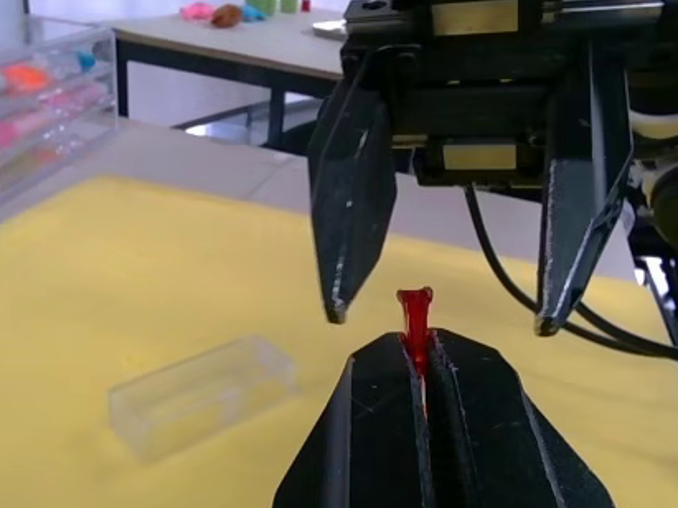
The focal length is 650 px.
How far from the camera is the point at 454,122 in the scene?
0.548 ft

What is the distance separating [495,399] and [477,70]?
0.343 feet

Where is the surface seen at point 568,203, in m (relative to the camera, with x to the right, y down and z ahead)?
(0.042, -0.009, 0.119)

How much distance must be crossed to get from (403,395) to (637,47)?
0.105 m

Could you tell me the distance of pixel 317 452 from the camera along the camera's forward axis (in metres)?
0.067

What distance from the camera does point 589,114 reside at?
0.433 ft

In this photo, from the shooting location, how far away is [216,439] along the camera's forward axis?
309 millimetres

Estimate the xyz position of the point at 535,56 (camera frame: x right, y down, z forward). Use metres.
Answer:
(0.044, -0.044, 0.148)

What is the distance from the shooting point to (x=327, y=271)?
12.6cm

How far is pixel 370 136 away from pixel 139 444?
0.703ft

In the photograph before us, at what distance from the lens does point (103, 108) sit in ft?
2.472

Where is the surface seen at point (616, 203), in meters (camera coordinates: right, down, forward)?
(0.052, -0.010, 0.122)

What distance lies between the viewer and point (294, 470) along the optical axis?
6.6 centimetres

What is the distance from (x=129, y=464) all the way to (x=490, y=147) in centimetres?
21.8

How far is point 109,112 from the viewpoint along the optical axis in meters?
0.768

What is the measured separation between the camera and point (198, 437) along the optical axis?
309mm
